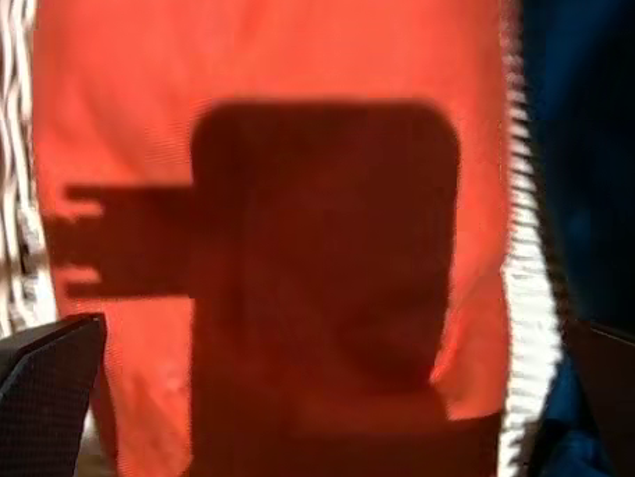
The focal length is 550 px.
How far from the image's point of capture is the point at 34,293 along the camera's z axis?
12.6 centimetres

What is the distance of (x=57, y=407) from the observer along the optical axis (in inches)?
3.31

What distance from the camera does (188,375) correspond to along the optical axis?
12.5 centimetres

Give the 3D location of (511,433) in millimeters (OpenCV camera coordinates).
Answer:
(55, 55, 154)

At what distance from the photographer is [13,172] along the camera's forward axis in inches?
4.92

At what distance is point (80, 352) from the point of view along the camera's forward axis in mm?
95

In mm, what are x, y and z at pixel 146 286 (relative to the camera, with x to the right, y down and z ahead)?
(-40, 11, 126)

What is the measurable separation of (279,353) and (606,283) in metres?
0.09

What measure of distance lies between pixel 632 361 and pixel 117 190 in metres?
0.11

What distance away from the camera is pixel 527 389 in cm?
15.7

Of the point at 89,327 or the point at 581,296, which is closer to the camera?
the point at 89,327

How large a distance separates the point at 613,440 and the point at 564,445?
6.9cm

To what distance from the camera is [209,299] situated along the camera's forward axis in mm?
128

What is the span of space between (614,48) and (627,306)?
0.07 meters

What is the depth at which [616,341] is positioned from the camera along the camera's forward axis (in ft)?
0.30

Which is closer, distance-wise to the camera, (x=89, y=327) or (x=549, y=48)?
(x=89, y=327)

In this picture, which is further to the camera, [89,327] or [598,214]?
[598,214]
